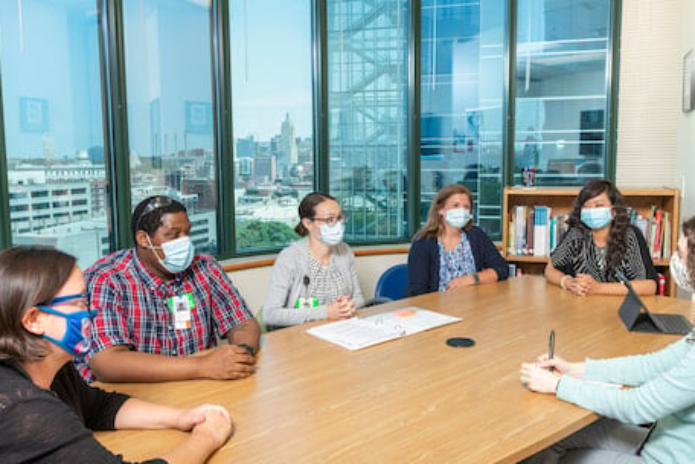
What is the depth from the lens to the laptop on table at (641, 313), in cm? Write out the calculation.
Edges: (617, 276), (692, 329)
Real size parallel to the image plane ≈ 36.4 cm
Apparent size = √((692 − 617)² + (329 − 276)²) = 92 px
Focal length ≈ 640 px
Depth = focal length × real size ÷ apparent size = 640 × 36.4 ÷ 92 = 253.2 cm
